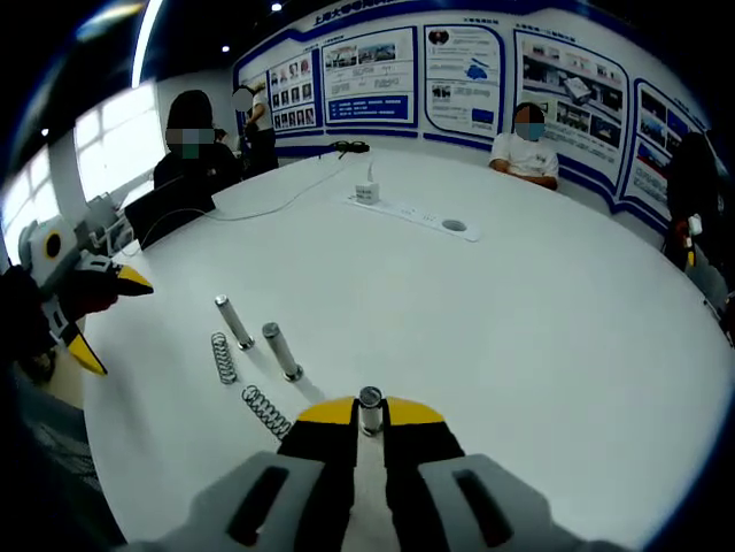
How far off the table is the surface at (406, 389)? approximately 0.0 cm
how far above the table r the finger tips approximately 4.1 cm
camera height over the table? approximately 17.0 cm
